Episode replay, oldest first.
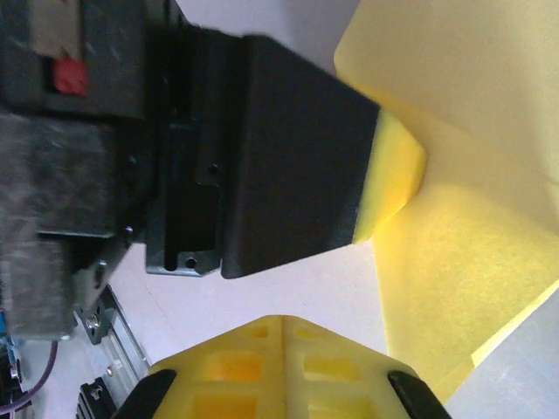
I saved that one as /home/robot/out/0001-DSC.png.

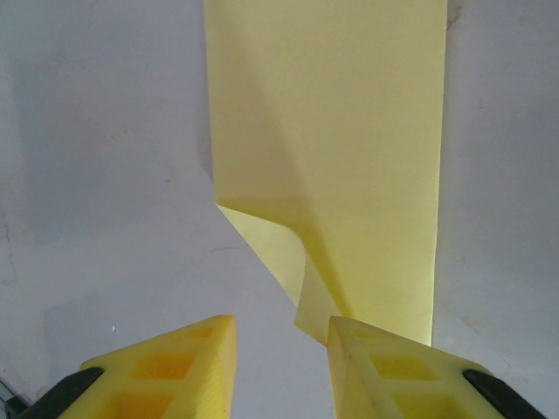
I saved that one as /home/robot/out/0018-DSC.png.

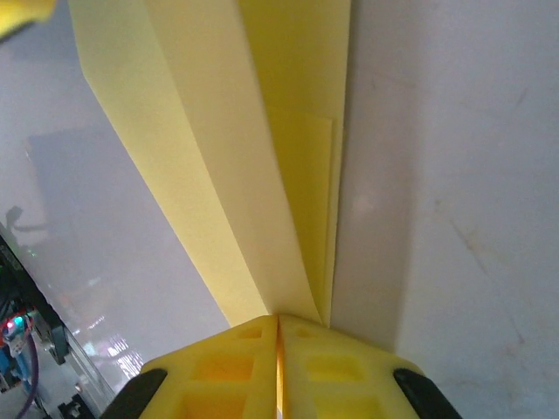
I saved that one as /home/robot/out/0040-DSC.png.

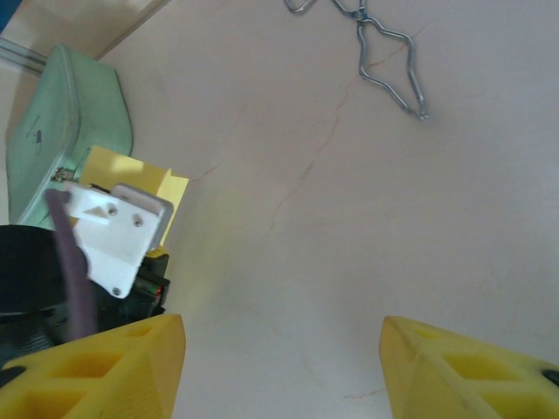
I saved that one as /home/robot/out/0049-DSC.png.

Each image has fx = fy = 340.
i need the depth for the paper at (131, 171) 26 cm
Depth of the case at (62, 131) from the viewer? 46 cm
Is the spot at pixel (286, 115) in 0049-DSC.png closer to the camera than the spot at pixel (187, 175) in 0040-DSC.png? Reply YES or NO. NO
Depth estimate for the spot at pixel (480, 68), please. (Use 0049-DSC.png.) 22 cm
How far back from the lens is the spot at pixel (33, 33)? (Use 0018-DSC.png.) 23 cm
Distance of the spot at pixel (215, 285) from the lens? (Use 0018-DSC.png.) 18 cm
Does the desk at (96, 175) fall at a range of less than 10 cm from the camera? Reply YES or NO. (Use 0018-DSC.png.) NO
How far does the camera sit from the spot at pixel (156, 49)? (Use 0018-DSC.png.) 17 cm
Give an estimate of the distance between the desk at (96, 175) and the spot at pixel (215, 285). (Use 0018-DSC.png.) 11 cm
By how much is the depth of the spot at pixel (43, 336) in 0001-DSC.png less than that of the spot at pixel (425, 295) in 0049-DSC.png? 16 cm
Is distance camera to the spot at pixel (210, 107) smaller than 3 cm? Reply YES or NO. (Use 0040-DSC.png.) NO
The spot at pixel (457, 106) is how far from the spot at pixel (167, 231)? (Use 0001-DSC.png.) 9 cm
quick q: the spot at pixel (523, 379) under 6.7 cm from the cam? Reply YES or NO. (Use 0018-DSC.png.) NO
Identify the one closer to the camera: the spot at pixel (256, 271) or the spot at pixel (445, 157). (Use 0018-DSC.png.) The spot at pixel (445, 157)
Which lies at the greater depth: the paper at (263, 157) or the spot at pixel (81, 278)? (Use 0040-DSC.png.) The spot at pixel (81, 278)
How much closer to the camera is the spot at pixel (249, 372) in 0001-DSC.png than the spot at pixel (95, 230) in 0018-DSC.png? 16 cm
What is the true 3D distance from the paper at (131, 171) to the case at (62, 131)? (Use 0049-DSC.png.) 28 cm
